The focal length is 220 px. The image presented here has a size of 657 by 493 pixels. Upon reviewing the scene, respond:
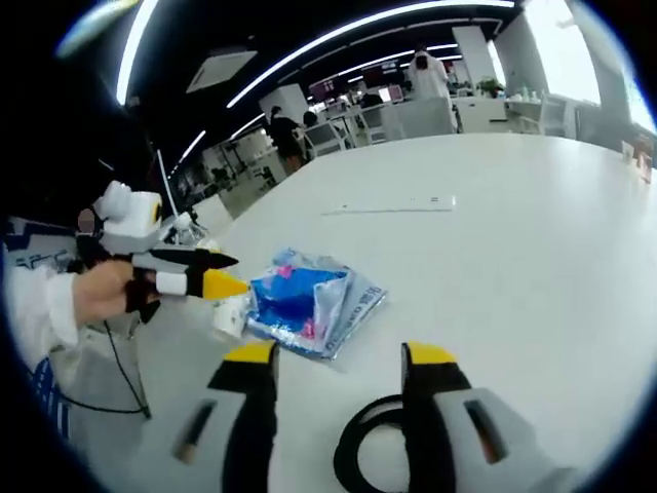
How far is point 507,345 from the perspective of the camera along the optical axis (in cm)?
14.0

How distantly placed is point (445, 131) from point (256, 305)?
116.7 cm

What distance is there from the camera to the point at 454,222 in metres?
0.305

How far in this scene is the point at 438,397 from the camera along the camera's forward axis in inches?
2.29

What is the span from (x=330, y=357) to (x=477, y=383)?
143mm

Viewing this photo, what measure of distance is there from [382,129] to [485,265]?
2.494 m

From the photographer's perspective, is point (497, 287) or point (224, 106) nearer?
point (497, 287)

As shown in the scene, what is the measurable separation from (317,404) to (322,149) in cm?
299.3

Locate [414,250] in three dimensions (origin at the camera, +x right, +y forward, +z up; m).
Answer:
(0.109, 0.293, 0.000)

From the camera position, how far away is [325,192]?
609 millimetres

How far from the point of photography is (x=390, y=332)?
0.211 m

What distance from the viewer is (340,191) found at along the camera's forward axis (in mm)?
573

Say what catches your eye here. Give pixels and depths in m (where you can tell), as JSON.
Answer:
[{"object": "packet", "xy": [308, 293], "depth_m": 0.223}, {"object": "black cable coil", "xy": [364, 444]}, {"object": "cup", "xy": [228, 316], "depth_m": 0.254}]

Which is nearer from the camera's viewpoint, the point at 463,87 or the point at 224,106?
the point at 463,87

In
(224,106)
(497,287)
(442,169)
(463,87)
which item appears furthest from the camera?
(224,106)

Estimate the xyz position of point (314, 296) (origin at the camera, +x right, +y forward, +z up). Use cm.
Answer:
(-2.3, 21.7, -4.8)

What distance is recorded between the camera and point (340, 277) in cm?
25.9

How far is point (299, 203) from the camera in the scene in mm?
617
